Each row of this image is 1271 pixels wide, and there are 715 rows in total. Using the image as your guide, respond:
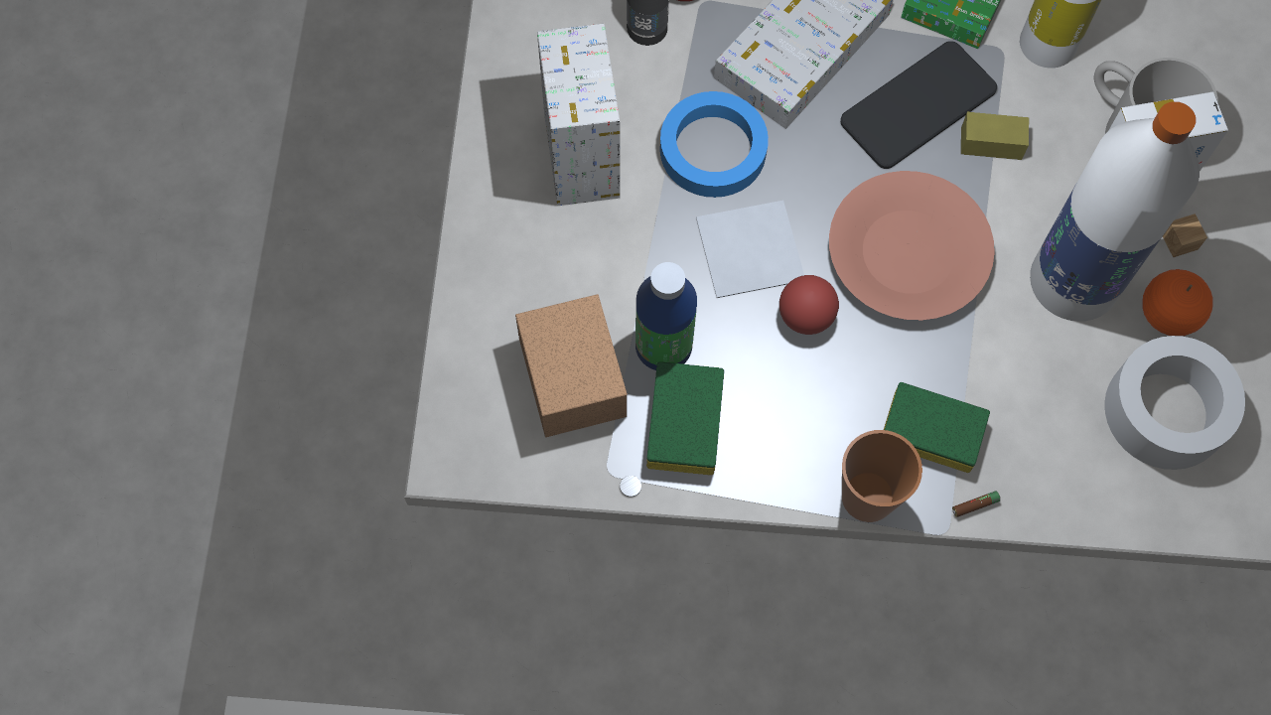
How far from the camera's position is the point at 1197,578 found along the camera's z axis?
231.1 centimetres

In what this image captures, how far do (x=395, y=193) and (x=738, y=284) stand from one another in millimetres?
1099

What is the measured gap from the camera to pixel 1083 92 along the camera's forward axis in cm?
164.6

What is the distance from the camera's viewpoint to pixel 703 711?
223.5cm

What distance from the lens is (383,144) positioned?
8.410ft

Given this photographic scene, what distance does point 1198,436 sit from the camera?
4.783ft

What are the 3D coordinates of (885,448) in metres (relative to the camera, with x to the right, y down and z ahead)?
(0.224, 0.081, 1.439)

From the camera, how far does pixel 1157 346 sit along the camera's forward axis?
4.890 ft

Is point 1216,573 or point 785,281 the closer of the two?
point 785,281

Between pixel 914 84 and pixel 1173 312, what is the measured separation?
350mm

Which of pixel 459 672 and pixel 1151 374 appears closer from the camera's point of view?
pixel 1151 374

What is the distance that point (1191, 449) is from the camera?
1.453 meters

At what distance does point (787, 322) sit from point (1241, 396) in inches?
16.54

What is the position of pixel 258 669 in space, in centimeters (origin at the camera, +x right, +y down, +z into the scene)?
(-52.9, 43.8, 225.2)

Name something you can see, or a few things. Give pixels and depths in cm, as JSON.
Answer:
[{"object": "sponge", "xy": [685, 418], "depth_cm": 148.0}, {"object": "tile", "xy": [750, 248], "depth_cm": 157.4}]

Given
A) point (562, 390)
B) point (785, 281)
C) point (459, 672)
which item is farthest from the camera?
point (459, 672)

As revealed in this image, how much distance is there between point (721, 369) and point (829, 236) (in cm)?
17.9

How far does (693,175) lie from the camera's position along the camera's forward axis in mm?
1579
